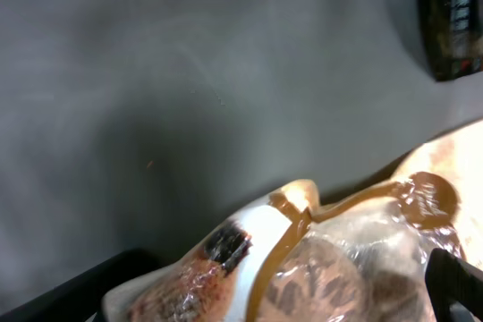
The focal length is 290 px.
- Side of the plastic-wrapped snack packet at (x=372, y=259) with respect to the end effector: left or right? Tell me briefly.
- Looks like right.
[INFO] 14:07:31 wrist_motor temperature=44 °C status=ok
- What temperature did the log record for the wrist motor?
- The log recorded a wrist motor temperature of 44 °C.
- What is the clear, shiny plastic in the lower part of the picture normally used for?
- Clear plastic like that is normally used to wrap and protect a product while letting people see it.
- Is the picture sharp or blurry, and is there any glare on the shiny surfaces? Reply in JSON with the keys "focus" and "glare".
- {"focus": "blurry", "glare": true}
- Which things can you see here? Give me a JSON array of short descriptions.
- ["shiny packet with brown, white and clear areas", "dark grey surface", "black object in the top right corner", "black gripper fingers at the bottom edge"]
